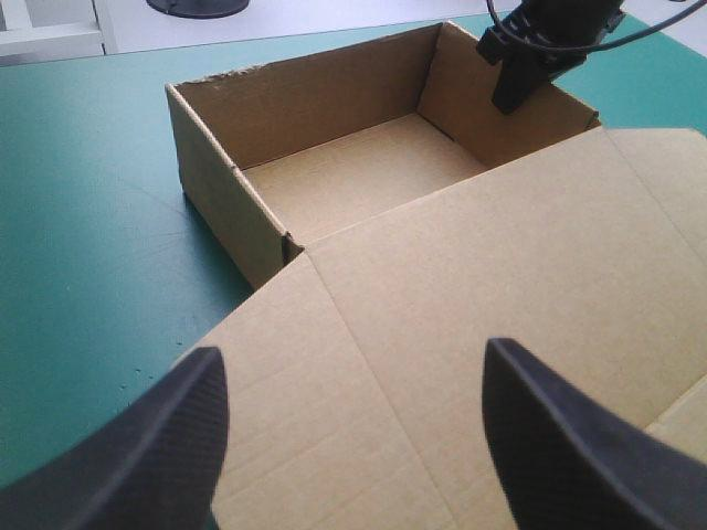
What is the current distance between the fingertips and the box @ (301, 148), in cm?
Answer: 42.1 cm.
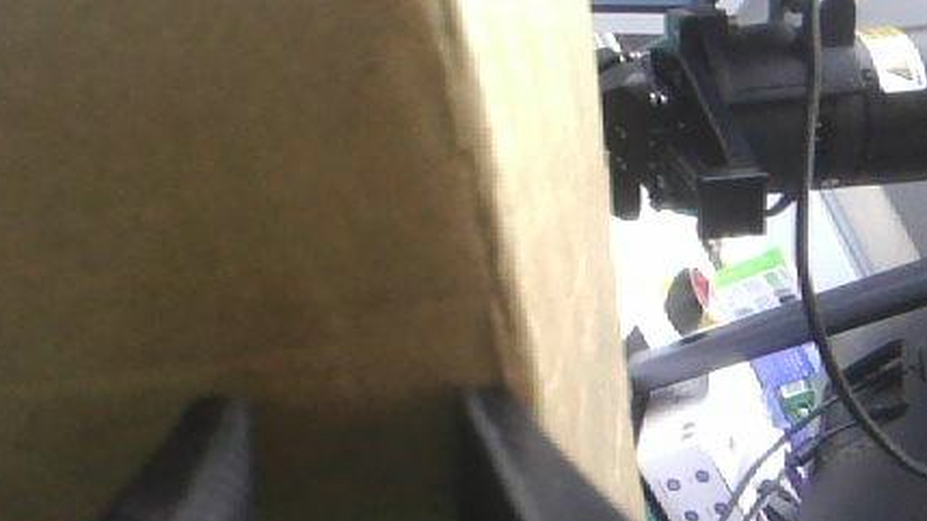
What is the current distance between the fingertips and the brown box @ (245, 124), in cm?
Answer: 4.1 cm.
